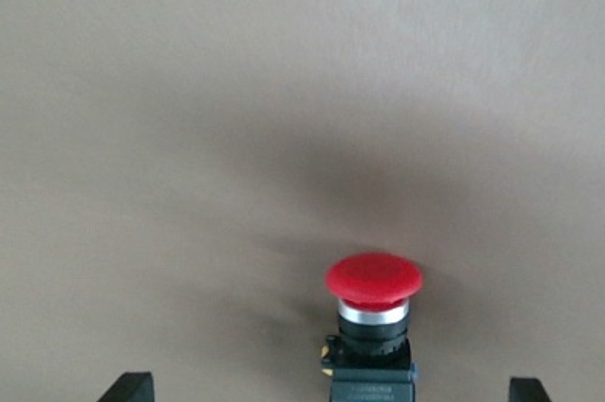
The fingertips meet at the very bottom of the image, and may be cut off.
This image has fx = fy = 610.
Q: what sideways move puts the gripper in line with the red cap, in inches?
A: 0.4 inches right
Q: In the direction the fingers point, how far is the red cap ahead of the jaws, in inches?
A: 2.7 inches
